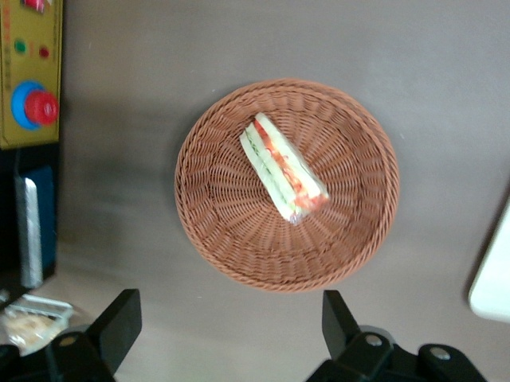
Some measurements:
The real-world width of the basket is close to 29.1 centimetres.
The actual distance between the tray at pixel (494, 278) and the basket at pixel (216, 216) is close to 43.8 centimetres.
